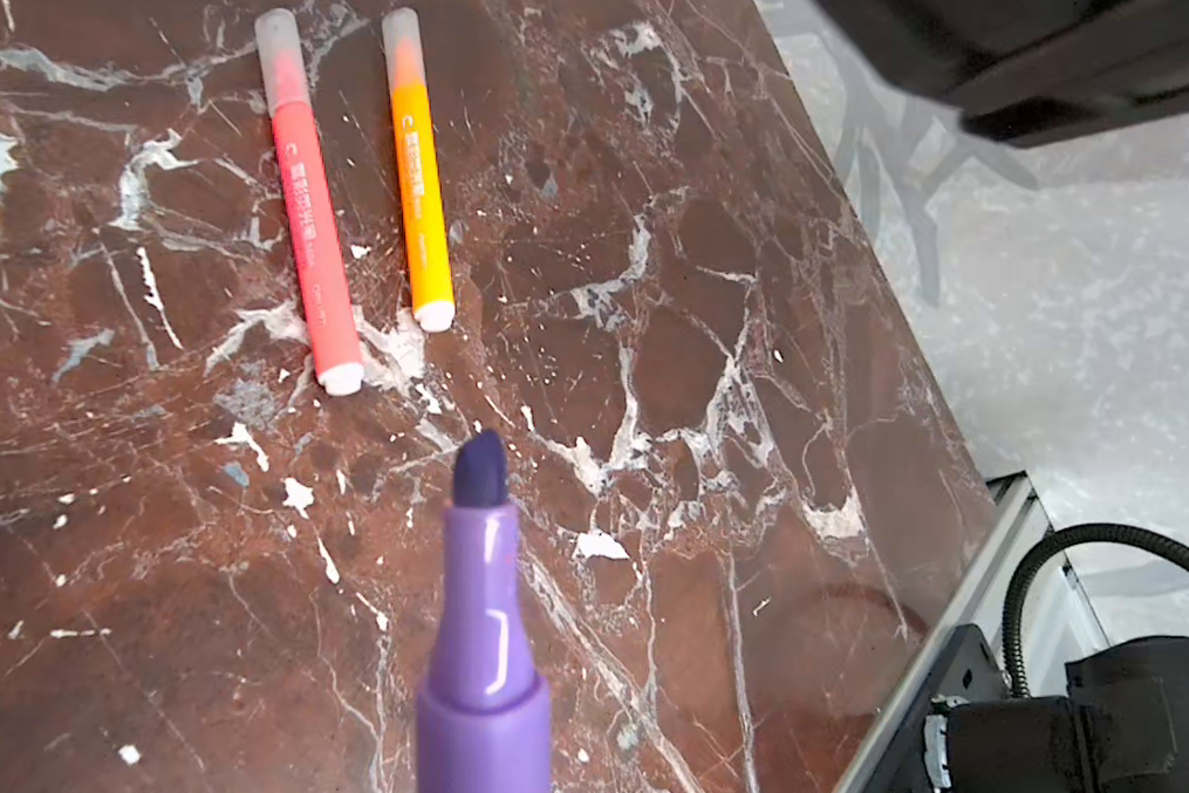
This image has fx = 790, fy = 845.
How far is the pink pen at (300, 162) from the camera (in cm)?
27.6
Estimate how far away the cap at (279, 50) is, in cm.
29.2
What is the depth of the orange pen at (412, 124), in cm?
33.2
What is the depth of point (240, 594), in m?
0.230
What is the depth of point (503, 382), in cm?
32.0
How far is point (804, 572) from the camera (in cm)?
41.2
